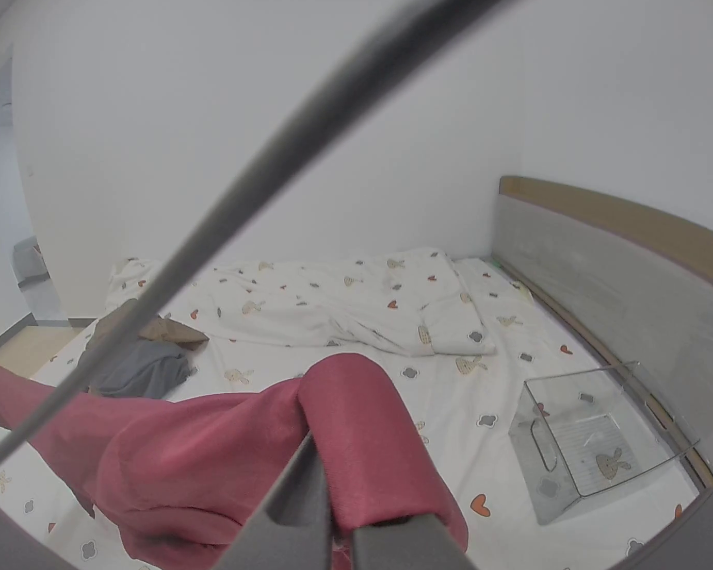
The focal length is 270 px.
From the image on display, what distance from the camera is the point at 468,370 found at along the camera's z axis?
2.123ft

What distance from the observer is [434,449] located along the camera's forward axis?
46.2cm

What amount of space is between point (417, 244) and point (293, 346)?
0.785m

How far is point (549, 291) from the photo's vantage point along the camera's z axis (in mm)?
878

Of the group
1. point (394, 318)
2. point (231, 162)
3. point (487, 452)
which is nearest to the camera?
point (487, 452)

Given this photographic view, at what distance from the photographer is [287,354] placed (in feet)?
2.474

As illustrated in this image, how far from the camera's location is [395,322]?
2.481 ft

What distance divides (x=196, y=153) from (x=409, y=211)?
3.359ft

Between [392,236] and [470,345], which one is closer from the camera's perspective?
[470,345]

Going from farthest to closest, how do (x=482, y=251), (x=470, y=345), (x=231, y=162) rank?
(x=482, y=251) → (x=231, y=162) → (x=470, y=345)

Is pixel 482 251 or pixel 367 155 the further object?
pixel 482 251

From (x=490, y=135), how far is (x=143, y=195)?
1728mm

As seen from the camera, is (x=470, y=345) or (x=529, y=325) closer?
(x=470, y=345)

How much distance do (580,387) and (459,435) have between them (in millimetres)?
255

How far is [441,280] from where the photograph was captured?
969 mm

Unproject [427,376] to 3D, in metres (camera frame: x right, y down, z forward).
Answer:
(0.180, 0.230, 0.645)

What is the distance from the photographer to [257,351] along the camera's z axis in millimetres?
770

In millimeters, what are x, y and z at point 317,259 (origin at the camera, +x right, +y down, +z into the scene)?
(-187, -123, 1274)

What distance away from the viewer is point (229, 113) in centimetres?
96.3

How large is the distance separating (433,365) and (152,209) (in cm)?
145.1

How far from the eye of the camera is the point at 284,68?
2.942 ft

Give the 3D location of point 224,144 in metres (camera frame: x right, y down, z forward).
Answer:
(-0.580, -0.626, 1.023)

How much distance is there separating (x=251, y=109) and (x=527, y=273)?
4.442 ft
